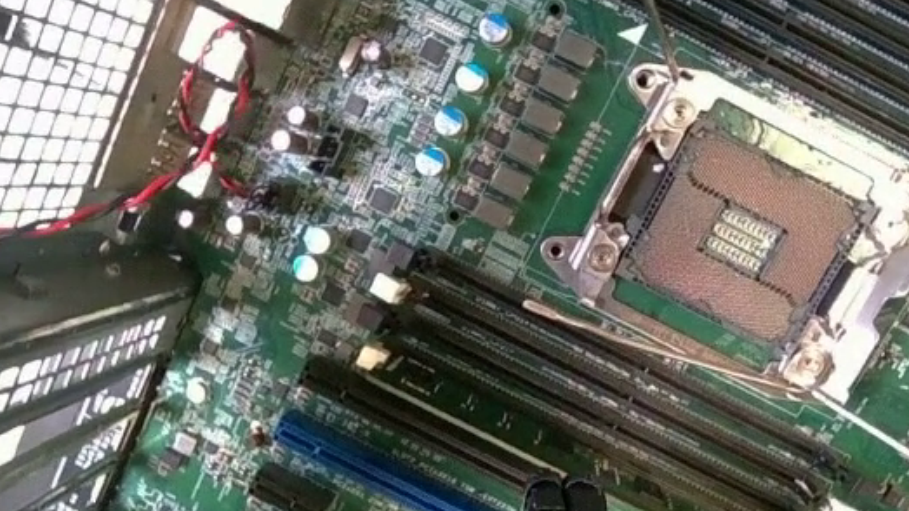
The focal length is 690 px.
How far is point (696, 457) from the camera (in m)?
0.210
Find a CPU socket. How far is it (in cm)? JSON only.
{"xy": [748, 235], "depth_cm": 20.3}
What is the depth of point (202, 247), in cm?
21.4
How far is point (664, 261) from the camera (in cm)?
20.3
